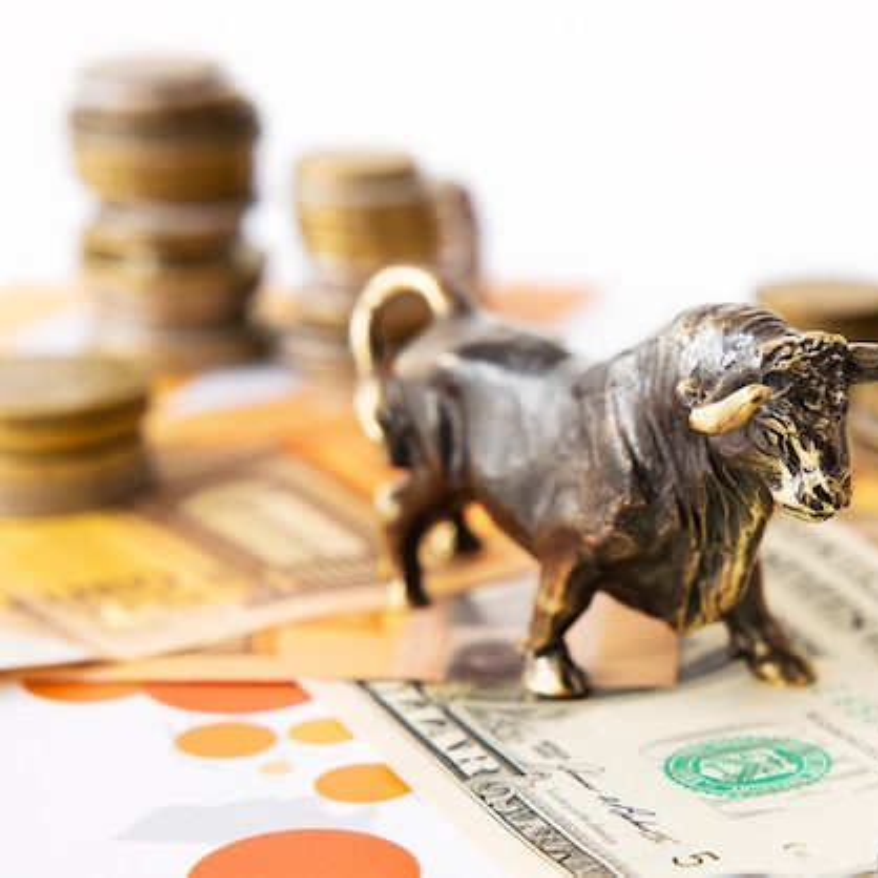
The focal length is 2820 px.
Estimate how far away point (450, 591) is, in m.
0.314
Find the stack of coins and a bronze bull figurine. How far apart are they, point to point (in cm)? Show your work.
Stack of coins: at (169, 208), depth ≈ 39.2 cm
Bronze bull figurine: at (620, 454), depth ≈ 27.3 cm
Offset across the image ≈ 7.3 cm
Depth offset = 39.2 - 27.3 = 11.9 cm
Distance = sqrt(offset across the image^2 + depth offset^2) = sqrt(7.3^2 + 11.9^2) = 14.0 cm
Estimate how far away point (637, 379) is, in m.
0.273
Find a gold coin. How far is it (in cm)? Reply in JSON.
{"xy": [179, 274], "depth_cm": 39.6}
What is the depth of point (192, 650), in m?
0.298
